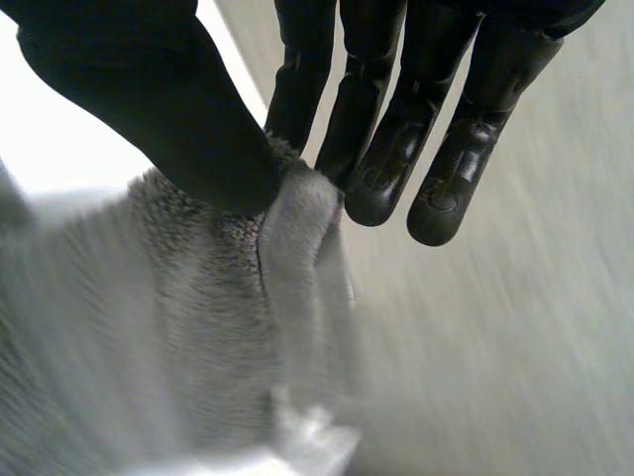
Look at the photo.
From the viewpoint of this photo, point (489, 165) is 59cm away.
The distance of point (383, 297) from point (489, 165) is about 28cm.
Point (383, 297) lies at roughly 70cm from the camera.
Measured from the camera, point (403, 253) is 67cm away.
Point (449, 401) is at a depth of 75cm.
